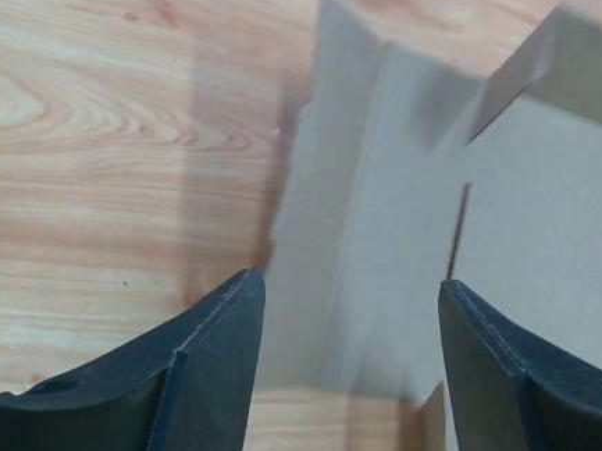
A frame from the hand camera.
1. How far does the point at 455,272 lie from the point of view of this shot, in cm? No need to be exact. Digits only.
29
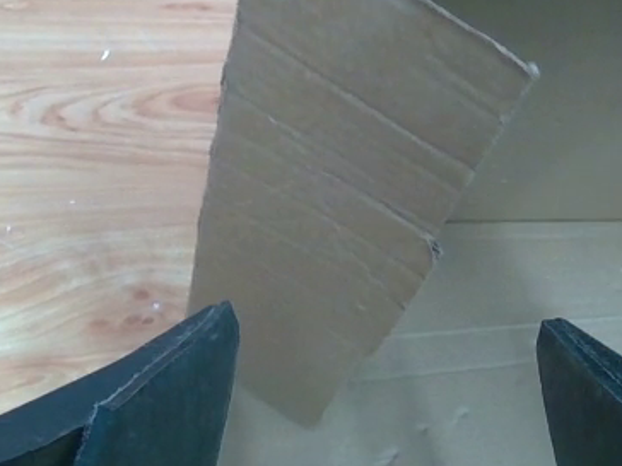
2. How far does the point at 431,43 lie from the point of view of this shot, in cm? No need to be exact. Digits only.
12
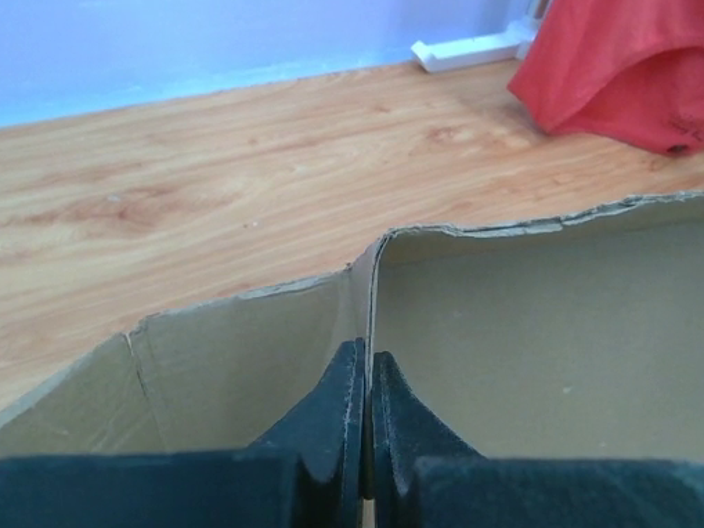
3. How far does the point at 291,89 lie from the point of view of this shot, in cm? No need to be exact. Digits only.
59
